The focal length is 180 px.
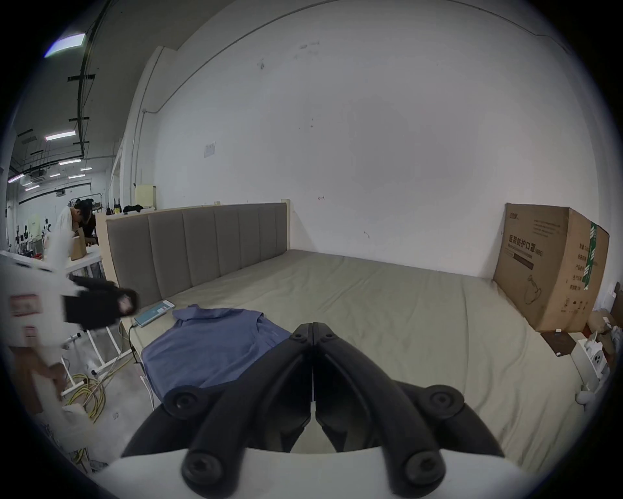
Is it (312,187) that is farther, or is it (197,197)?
(197,197)

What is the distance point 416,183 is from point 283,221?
0.906 meters

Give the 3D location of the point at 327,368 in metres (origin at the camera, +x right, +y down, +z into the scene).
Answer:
(0.008, 0.056, 0.075)

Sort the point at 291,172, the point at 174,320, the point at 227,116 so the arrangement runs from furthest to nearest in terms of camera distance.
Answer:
1. the point at 227,116
2. the point at 291,172
3. the point at 174,320

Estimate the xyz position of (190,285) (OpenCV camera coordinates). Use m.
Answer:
(-0.534, 0.157, 0.694)

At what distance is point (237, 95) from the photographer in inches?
52.69

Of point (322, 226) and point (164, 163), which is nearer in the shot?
point (322, 226)

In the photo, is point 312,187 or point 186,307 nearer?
point 186,307

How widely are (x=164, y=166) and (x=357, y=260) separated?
131.22 inches

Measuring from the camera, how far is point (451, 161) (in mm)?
793

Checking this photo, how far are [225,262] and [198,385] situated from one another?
671 mm

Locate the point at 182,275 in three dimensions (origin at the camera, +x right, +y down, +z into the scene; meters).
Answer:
(-0.546, 0.106, 0.653)

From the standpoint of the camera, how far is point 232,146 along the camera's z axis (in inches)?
58.51

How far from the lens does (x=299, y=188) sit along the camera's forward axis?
1.288 m

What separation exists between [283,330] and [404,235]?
905 mm

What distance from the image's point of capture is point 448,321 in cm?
48.8

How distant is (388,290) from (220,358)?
2.195ft

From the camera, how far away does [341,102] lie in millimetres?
992

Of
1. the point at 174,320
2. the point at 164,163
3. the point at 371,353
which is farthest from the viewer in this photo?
the point at 164,163

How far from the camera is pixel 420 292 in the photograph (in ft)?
2.332

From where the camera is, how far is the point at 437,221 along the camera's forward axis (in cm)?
92.3

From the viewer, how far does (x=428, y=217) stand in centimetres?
94.3

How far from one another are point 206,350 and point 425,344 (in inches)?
23.18
